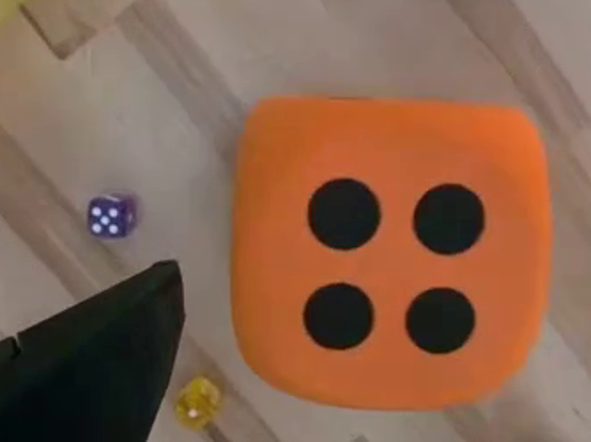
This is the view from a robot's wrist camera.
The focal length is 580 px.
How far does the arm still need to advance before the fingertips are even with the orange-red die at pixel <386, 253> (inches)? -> About 1.2 in.
